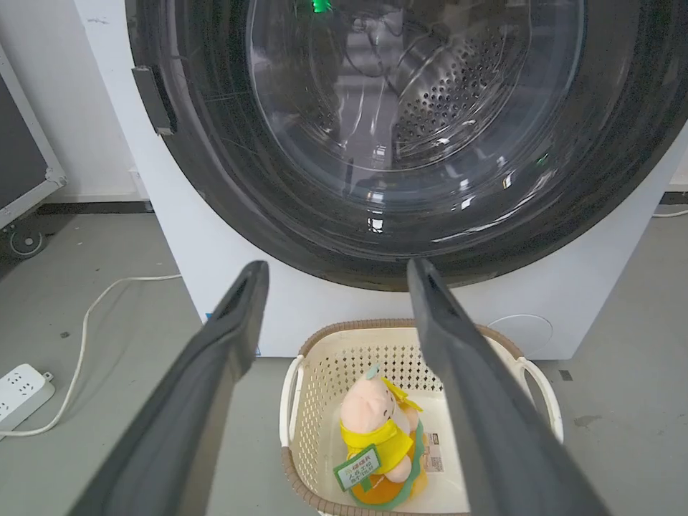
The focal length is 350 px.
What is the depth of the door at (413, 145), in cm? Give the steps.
Real size ≈ 46.9 cm
Opposite edges: (167, 145), (669, 145)
Size in pixels = 669 - 167 = 502 px
Depth = focal length * real size / size in pixels = 350 * 46.9 / 502 = 32.7 cm
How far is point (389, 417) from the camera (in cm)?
40.5
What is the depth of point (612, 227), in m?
0.407
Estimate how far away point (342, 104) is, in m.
0.385
